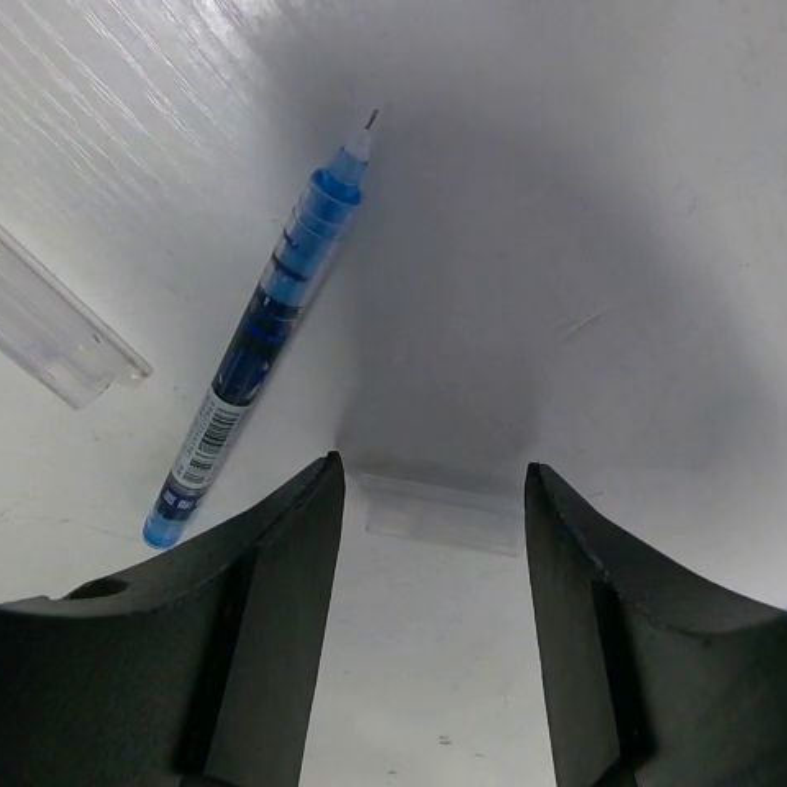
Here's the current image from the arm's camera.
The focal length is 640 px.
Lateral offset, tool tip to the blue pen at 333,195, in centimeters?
Left: 1.6 cm
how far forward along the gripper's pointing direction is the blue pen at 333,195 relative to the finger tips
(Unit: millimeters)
14 mm
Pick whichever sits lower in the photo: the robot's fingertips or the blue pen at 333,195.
The robot's fingertips
